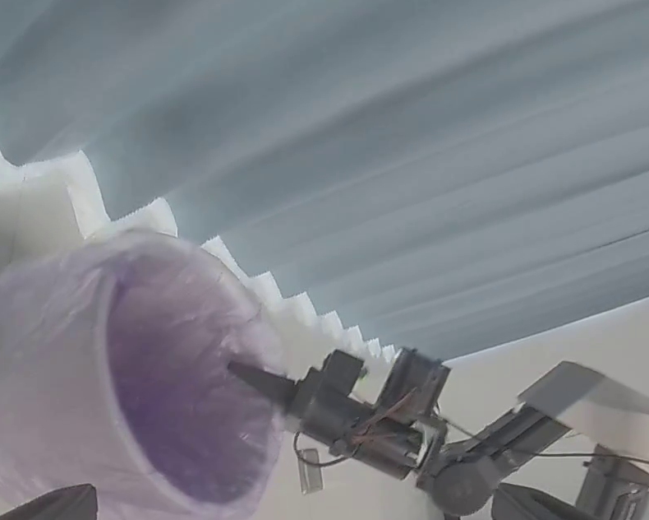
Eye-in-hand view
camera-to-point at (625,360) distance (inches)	75.2
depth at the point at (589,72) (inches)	24.2
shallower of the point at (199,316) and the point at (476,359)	point at (199,316)
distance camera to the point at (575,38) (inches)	23.0
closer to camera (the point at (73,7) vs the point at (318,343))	point at (73,7)
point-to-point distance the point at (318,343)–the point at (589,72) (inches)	40.0
